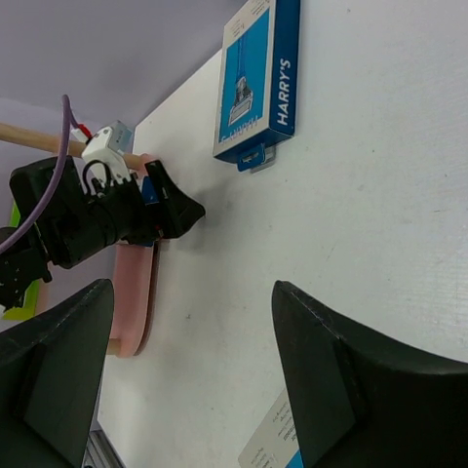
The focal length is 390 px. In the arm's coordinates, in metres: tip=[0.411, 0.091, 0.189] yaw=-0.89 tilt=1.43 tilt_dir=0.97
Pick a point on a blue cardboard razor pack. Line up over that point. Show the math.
Blue cardboard razor pack: pixel (256, 104)
Spot straight below the gripper: (464, 316)
Error right in the image ~ -0.134 m
Error up in the image ~ 0.243 m
Image right, in the arm's axes = (cos(yaw), sin(yaw)) = (cos(-0.89), sin(-0.89)) = (0.629, -0.777)
Image up, in the arm's axes = (-sin(yaw), cos(yaw)) = (0.777, 0.629)
Move = error right * image right + error up * image up = -0.134 * (0.629, -0.777) + 0.243 * (0.777, 0.629) = (0.105, 0.257) m
Goal = tip + move = (0.411, 0.091) + (0.105, 0.257) = (0.516, 0.348) m
Length of the move = sqrt(0.105**2 + 0.257**2) = 0.278 m
Lined up already (within 0.02 m)? 0.278 >= 0.02, so no
